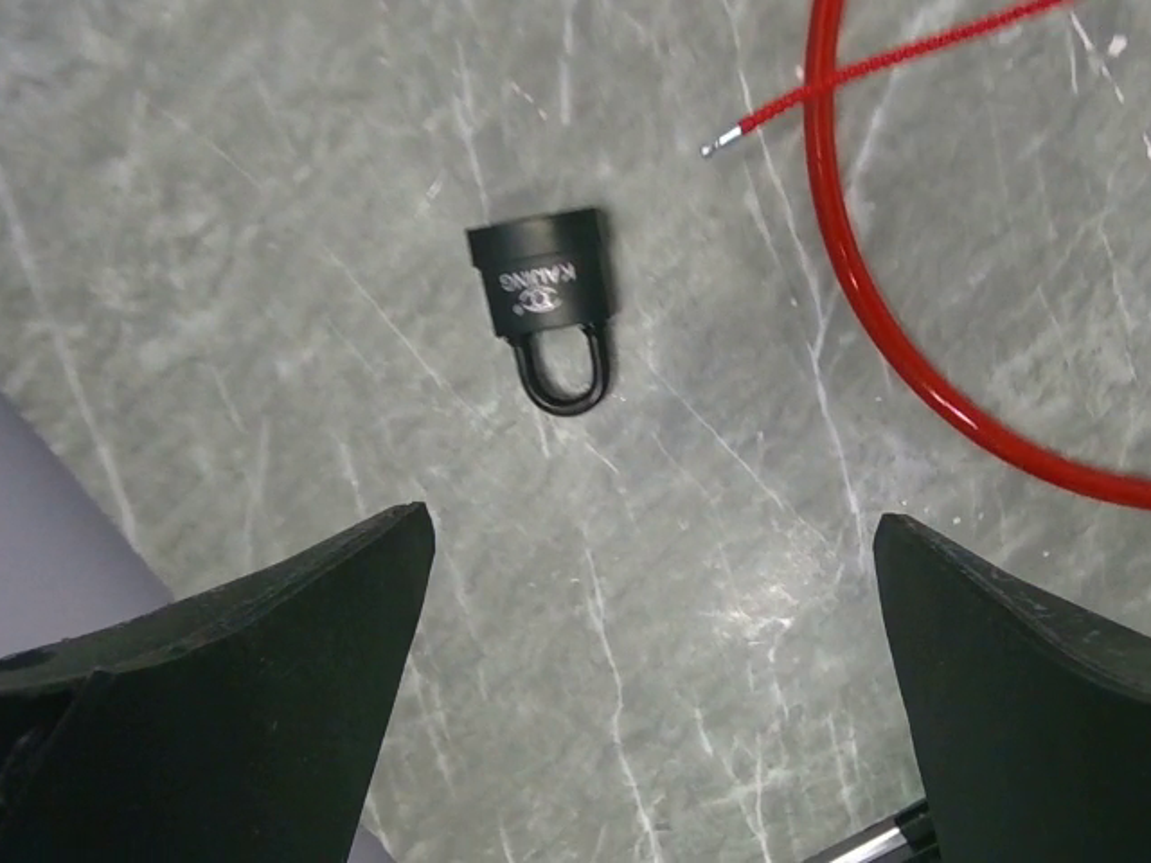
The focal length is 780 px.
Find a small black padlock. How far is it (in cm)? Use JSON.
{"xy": [540, 256], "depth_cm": 32.3}
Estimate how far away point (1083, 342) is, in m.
0.338
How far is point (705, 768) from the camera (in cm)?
39.8
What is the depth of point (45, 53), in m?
0.351
